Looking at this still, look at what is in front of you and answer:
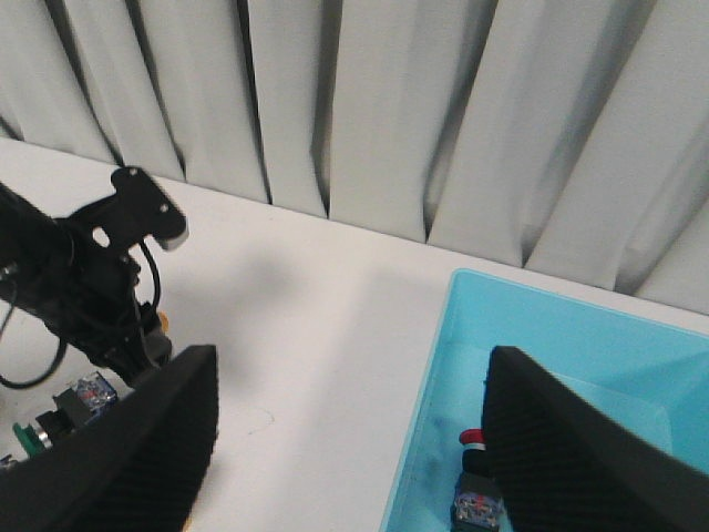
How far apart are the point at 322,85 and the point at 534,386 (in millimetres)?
487

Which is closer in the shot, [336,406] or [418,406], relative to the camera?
[418,406]

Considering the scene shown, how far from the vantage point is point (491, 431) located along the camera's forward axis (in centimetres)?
11.2

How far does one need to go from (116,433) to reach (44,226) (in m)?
0.286

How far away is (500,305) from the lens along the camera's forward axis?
50.4 cm

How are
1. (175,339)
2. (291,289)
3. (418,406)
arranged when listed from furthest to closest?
(291,289)
(175,339)
(418,406)

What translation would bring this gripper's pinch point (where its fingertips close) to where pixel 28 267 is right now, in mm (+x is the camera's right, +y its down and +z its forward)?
(-189, -24, 195)

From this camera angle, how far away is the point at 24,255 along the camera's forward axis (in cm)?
30.8

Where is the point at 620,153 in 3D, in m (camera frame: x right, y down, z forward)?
(0.229, -0.088, 0.477)

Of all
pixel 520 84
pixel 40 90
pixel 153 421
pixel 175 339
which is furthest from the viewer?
pixel 40 90

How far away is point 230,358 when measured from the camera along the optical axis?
0.535 meters

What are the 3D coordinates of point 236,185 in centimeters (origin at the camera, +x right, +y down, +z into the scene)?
(-15.4, -8.7, 68.6)

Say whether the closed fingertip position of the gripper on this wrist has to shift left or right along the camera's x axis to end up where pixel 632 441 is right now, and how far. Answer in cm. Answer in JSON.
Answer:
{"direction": "right", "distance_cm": 3.9}

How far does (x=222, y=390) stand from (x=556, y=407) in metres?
0.463

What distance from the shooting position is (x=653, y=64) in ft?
1.356

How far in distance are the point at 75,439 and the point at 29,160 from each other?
77.3 centimetres

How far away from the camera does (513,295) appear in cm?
49.0

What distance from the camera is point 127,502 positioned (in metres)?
0.073

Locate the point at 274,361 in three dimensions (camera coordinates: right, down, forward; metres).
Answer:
(-0.083, 0.106, 0.535)

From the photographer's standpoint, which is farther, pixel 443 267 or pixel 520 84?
pixel 443 267

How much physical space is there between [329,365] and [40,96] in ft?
1.581

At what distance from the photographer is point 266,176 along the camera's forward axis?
665 millimetres

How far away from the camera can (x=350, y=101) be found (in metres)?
0.525

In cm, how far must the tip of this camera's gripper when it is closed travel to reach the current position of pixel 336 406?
40.4

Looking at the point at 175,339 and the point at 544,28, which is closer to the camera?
the point at 544,28

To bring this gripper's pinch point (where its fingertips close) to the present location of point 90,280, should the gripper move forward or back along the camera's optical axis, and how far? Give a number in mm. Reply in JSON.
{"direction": "forward", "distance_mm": 231}

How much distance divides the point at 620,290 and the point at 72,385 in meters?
0.580
